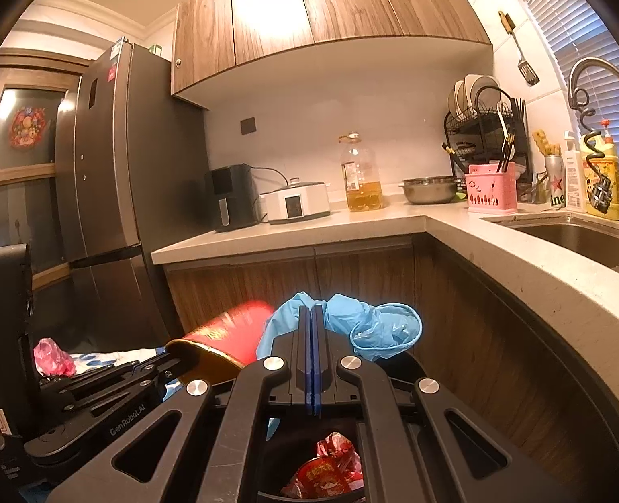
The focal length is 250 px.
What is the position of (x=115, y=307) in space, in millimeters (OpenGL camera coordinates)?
(-840, -240, -815)

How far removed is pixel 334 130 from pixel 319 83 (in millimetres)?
289

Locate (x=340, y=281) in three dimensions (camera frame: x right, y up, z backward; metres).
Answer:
(0.095, -0.089, -0.746)

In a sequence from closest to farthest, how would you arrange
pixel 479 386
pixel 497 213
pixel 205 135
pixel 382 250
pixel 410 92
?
pixel 479 386, pixel 497 213, pixel 382 250, pixel 410 92, pixel 205 135

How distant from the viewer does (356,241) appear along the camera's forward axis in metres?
0.710

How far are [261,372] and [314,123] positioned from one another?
4.232ft

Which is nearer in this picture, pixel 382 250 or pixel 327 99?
pixel 382 250

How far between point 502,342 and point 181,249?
3.063 ft

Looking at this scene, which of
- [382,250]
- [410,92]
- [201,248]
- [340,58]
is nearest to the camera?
[382,250]

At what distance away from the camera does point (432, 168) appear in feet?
3.630

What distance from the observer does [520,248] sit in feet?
0.751

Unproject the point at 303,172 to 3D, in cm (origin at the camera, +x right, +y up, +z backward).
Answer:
(-3.3, 40.0, -122.3)

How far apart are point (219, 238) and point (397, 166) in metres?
0.896

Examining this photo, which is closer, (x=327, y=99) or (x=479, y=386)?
(x=479, y=386)

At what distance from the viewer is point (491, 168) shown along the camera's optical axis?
1.622 feet

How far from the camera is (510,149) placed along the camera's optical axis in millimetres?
423

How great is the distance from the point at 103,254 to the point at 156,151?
0.492 metres

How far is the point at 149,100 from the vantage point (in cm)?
77.8

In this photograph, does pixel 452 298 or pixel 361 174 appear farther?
pixel 361 174

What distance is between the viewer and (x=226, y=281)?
0.818 m

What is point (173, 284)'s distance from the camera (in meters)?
0.872

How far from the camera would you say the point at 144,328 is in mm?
806

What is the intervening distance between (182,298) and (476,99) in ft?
4.562
